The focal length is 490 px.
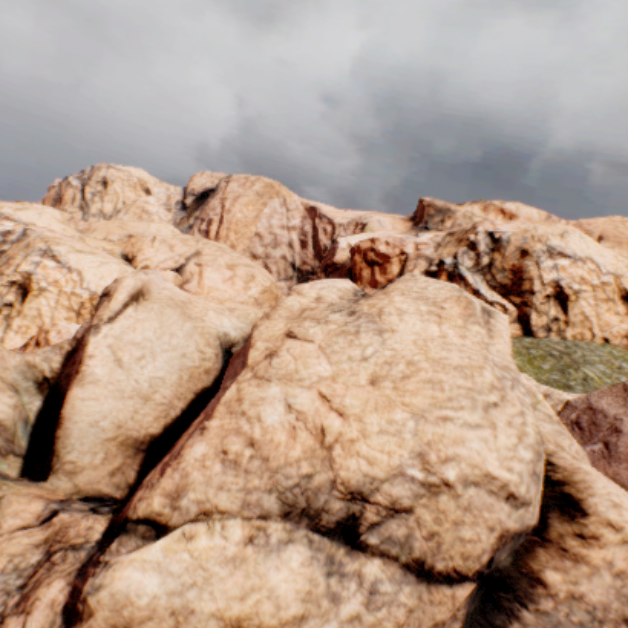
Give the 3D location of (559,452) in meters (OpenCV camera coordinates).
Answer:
(2.01, 1.13, 3.95)

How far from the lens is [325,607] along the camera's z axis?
10.1ft

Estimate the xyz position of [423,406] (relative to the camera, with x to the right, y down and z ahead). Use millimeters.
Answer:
(778, 649, 3447)

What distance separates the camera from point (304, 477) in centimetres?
331

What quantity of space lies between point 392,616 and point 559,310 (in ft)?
192

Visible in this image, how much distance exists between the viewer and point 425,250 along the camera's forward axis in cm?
6204

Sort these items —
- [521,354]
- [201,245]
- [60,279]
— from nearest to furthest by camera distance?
[60,279] < [521,354] < [201,245]

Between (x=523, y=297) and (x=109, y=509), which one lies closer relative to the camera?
(x=109, y=509)

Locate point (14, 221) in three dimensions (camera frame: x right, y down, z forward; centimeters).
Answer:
(-3442, -1078, 5794)

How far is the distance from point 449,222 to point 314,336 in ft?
252

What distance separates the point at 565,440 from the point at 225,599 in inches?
123

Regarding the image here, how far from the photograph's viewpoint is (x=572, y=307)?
5442 cm

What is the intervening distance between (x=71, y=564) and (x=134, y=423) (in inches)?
82.9

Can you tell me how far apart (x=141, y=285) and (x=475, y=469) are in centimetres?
493

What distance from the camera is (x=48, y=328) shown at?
32071 millimetres

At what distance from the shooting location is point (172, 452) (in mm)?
4025

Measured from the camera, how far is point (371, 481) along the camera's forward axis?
3.21m

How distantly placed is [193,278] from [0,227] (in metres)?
20.8

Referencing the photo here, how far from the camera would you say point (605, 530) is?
10.4ft

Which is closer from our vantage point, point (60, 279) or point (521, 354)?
point (60, 279)

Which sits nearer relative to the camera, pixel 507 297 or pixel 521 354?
pixel 521 354

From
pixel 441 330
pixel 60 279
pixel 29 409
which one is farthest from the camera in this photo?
pixel 60 279

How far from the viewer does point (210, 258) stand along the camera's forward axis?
64019mm
